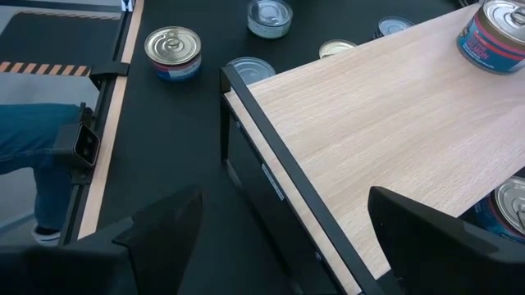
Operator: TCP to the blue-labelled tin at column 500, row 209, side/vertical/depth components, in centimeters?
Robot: Using the gripper's own axes, the move from the fingertips to the blue-labelled tin at column 500, row 209 is 29.9 cm to the right, 13.8 cm down and 19.9 cm forward.
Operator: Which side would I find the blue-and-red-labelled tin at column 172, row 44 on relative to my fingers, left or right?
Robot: To bring the tool in line with the blue-and-red-labelled tin at column 172, row 44, nudge it left.
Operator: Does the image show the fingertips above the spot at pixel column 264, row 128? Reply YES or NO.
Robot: NO.
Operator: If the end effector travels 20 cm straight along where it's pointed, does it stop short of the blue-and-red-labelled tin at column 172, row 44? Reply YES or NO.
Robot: YES
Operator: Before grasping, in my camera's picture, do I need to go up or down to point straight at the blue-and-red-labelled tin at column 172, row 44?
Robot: From the wrist cam's viewpoint, getting the tool on the blue-and-red-labelled tin at column 172, row 44 means going up.
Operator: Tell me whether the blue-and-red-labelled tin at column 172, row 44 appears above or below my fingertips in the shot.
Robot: The blue-and-red-labelled tin at column 172, row 44 appears above the fingertips in the shot.
